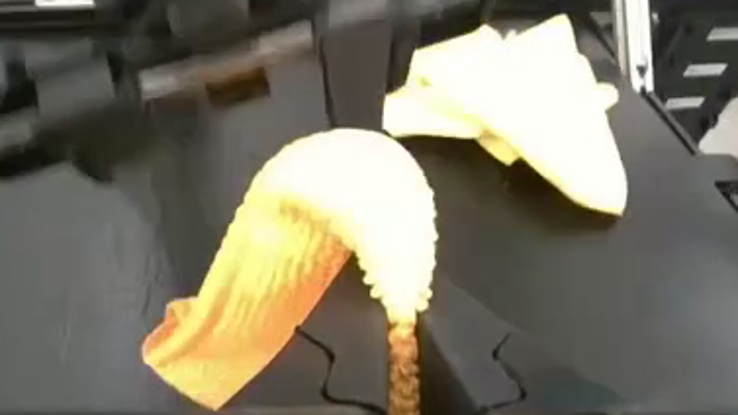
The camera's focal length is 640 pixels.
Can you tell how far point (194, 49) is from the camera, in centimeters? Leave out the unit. 18.9
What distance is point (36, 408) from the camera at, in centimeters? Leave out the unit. 28.2
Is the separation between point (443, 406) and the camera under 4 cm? No
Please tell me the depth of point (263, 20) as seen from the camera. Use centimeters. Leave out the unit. 19.0
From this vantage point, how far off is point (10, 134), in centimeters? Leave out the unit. 17.9
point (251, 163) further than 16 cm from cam Yes
